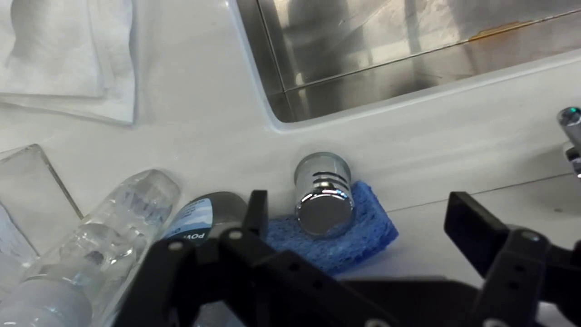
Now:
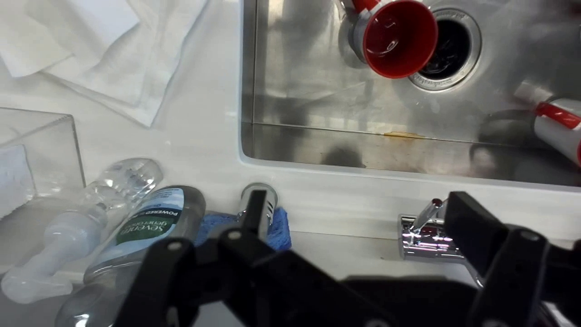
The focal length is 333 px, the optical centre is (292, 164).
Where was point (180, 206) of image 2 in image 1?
[208, 222]
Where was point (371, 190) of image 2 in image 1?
[498, 106]
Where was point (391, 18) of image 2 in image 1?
out of view
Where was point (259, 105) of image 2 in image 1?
[284, 64]
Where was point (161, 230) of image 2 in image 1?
hidden
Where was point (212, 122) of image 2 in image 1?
[215, 84]
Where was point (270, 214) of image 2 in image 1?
[347, 193]
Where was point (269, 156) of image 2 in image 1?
[318, 115]
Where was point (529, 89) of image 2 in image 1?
out of view
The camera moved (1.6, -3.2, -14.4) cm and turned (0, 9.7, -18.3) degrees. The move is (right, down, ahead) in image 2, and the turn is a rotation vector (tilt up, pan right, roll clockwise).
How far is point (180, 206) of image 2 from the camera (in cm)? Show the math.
Same point in image 1: (208, 222)
Lens distortion: small
Corrected for the turn = (208, 222) rotated by (0, -9.7, 18.3) degrees = (130, 185)
Disparity in x = 130 - 180 = -50 px
Pixels from centre = 130 - 292 = -162 px
Depth = (focal length × move right - pixels from centre × move ahead) / disparity = (333 × 1.6 - (-162) × (-14.4)) / (-50) = (532.8 - 2332.8) / (-50) = -1800 / (-50) = 36.0 cm
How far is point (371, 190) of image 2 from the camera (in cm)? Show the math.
Same point in image 1: (498, 106)
Lens distortion: small
Corrected for the turn = (498, 106) rotated by (0, -9.7, 18.3) degrees = (434, 164)
Disparity in x = 434 - 371 = 63 px
Pixels from centre = 434 - 292 = 142 px
Depth = (focal length × move right - pixels from centre × move ahead) / disparity = (333 × 1.6 - 142 × (-14.4)) / 63 = (532.8 - (-2044.8)) / 63 = 2577.6 / 63 = 40.9 cm
